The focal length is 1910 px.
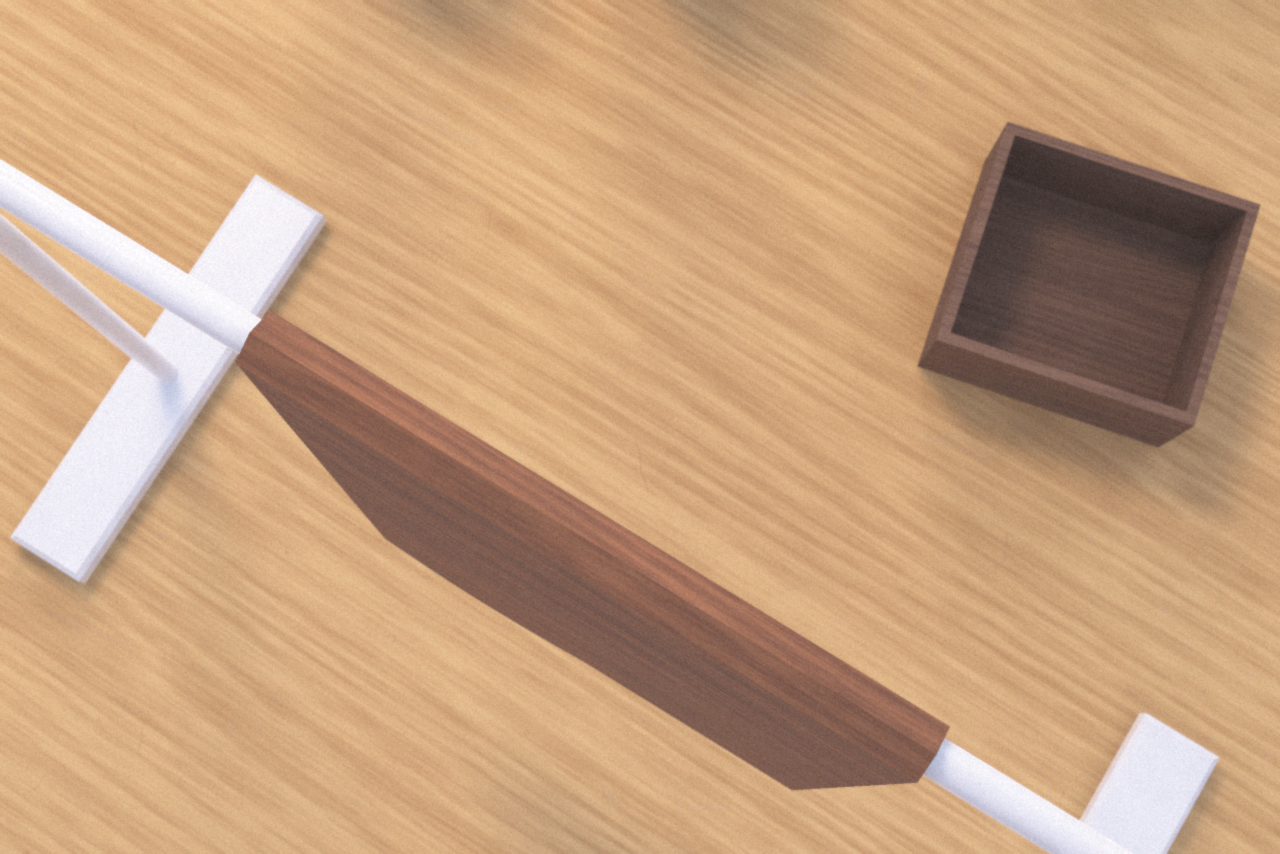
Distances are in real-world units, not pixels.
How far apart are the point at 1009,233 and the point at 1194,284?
2.81 inches

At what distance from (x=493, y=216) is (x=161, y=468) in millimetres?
154

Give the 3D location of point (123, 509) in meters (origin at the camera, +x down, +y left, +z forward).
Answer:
(0.030, 0.187, 0.688)

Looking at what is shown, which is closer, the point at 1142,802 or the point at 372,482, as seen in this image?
the point at 372,482

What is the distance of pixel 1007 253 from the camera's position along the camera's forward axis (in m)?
0.714

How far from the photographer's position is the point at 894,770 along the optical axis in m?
0.352

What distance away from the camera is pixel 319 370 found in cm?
35.9

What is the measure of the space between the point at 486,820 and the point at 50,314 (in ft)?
0.814

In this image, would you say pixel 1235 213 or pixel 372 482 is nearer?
pixel 372 482

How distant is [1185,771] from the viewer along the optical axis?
2.205ft

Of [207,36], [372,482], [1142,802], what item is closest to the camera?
[372,482]

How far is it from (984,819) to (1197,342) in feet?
0.612

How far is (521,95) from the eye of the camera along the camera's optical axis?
2.385 feet

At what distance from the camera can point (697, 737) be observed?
2.248 ft

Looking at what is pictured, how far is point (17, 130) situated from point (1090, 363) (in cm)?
41.4

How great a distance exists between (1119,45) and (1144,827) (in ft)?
0.964

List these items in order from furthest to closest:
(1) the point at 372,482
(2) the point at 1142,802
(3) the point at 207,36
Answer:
1. (3) the point at 207,36
2. (2) the point at 1142,802
3. (1) the point at 372,482

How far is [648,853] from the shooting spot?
678 millimetres

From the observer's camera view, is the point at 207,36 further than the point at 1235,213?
Yes

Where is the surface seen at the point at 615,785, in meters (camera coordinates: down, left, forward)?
(0.128, 0.009, 0.682)

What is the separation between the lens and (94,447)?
691mm

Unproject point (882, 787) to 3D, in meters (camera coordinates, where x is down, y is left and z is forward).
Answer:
(0.129, -0.087, 0.682)

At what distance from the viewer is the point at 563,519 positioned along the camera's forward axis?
0.354 metres
